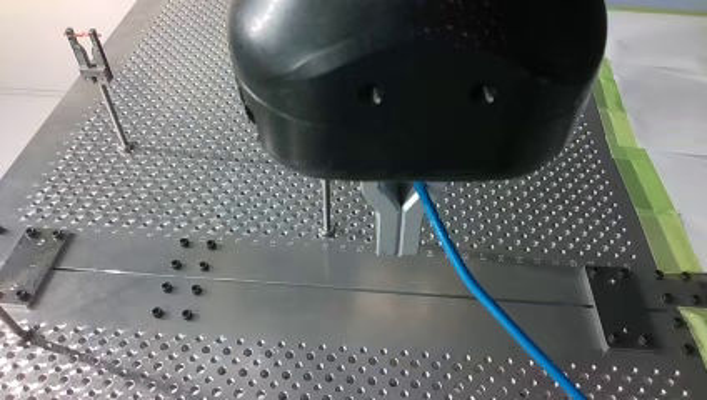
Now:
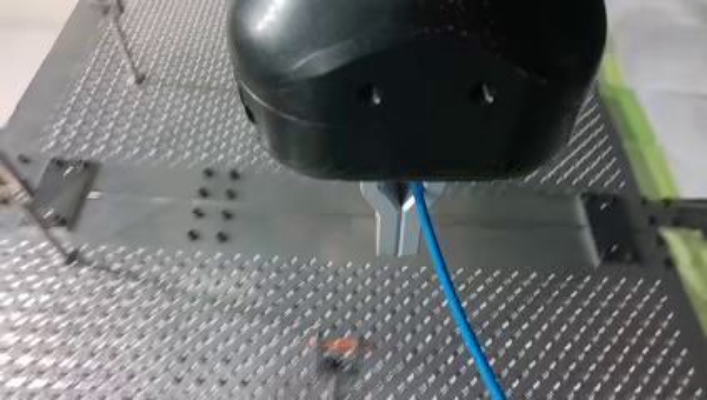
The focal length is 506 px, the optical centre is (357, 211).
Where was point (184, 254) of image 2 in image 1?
[146, 333]
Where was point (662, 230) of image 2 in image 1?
[681, 310]
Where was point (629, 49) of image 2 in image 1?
[641, 110]
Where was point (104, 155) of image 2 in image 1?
[81, 225]
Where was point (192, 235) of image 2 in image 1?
[158, 312]
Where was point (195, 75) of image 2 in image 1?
[187, 142]
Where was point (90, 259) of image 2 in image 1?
[48, 338]
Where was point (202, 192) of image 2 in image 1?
[176, 264]
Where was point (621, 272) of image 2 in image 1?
[633, 360]
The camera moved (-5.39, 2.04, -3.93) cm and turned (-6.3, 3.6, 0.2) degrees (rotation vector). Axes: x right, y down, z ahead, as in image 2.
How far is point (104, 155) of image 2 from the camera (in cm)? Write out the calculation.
Match in image 1: (81, 225)
Lens distortion: small
Corrected for the turn = (81, 225) rotated by (6.3, -3.6, -0.2) degrees = (37, 170)
Parallax in x = 37 - 104 = -67 px
Pixels from centre = 37 - 357 = -320 px
Depth = (focal length · move right - pixels from centre · move ahead) / parallax = (506 · (-5.39) - (-320) · (-3.93)) / (-67) = (-2727.34 - 1257.6) / (-67) = -3984.94 / (-67) = 59.5 cm
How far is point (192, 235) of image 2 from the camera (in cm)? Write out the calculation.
Match in image 1: (158, 312)
Lens distortion: small
Corrected for the turn = (158, 312) rotated by (6.3, -3.6, -0.2) degrees = (124, 258)
Parallax in x = 124 - 192 = -68 px
Pixels from centre = 124 - 357 = -233 px
Depth = (focal length · move right - pixels from centre · move ahead) / parallax = (506 · (-5.39) - (-233) · (-3.93)) / (-68) = (-2727.34 - 915.69) / (-68) = -3643.03 / (-68) = 53.6 cm
